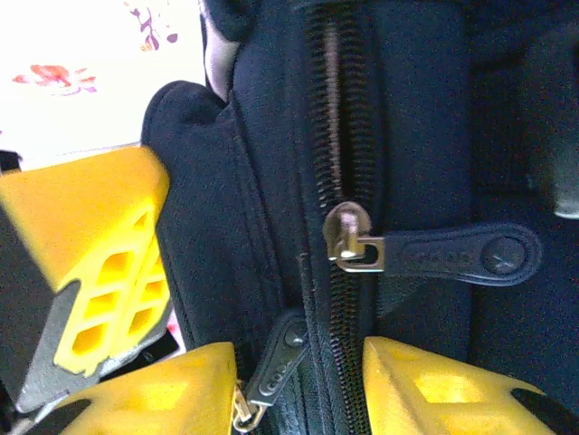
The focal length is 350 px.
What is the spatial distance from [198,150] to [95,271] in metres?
0.040

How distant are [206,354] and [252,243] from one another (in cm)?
2.9

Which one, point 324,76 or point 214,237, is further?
point 214,237

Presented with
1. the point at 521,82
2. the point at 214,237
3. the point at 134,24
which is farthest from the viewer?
the point at 134,24

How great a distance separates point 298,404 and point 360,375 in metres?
0.023

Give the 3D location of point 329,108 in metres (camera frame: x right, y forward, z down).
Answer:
(0.008, 0.074, -0.023)

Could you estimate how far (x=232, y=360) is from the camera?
0.088m

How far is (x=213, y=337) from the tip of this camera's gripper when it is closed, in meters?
0.024

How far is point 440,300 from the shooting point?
0.081 m

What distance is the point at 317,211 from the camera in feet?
0.265

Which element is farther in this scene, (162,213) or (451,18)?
(162,213)

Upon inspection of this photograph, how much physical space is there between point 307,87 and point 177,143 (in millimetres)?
40

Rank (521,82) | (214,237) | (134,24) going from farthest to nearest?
(134,24)
(214,237)
(521,82)

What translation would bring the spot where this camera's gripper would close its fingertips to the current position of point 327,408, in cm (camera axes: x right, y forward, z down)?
(0.8, 0.1, 1.5)

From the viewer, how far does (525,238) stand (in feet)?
0.220

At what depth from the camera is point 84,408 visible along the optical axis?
61 millimetres

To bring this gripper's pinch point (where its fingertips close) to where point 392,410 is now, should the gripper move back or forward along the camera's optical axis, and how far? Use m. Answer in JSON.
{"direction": "back", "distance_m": 0.025}

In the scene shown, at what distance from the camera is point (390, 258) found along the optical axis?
0.076 metres

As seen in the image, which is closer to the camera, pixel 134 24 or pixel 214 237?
pixel 214 237

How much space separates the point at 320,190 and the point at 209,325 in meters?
0.049

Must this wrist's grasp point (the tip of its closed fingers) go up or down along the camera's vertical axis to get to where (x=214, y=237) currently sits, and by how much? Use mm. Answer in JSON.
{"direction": "up", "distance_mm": 31}

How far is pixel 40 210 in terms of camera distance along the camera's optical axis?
8.4cm

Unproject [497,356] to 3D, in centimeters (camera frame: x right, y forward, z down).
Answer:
(4.8, 8.2, 3.2)

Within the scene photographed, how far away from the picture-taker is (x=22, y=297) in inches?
3.24

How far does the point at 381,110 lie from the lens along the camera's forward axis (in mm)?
72

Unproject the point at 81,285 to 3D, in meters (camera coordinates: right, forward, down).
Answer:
(-0.051, 0.084, 0.016)
